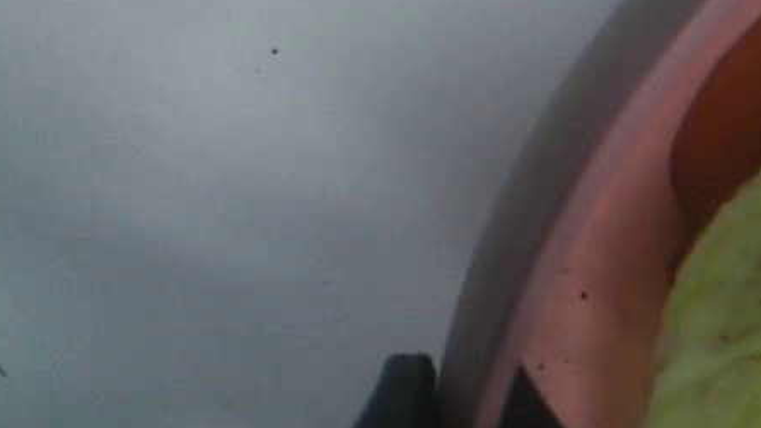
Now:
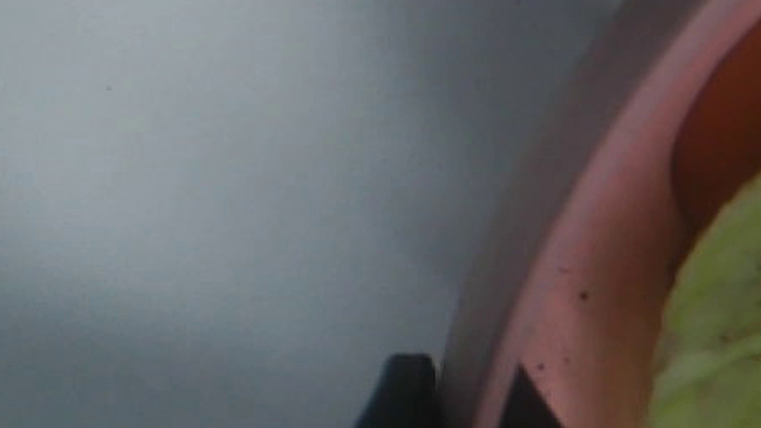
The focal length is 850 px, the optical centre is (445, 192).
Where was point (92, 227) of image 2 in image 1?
[547, 40]
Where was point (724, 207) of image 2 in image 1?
moved
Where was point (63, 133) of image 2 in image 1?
out of view
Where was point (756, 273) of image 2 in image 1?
moved
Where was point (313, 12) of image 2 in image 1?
out of view
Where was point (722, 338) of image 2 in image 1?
moved
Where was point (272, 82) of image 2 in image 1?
out of view
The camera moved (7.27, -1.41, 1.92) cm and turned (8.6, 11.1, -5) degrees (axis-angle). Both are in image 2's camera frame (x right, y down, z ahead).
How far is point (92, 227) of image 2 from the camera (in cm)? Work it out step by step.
In image 1: (547, 40)
Lens distortion: small
With the camera's turn undone = (547, 40) rotated by (-8.6, -11.1, 5) degrees = (388, 172)
Disparity in x = 388 − 92 = 296 px
Pixels from centre = 388 − 445 = -57 px
Depth = (focal length × move right − pixels from centre × move ahead) ÷ disparity = (850 × 7.27 − (-57) × 1.92) ÷ 296 = (6179.5 − (-109.44)) ÷ 296 = 6288.94 ÷ 296 = 21.2 cm
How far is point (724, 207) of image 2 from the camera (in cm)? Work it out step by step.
In image 1: it moved, so can't triangulate
Depth by eye ≈ 12.1 cm
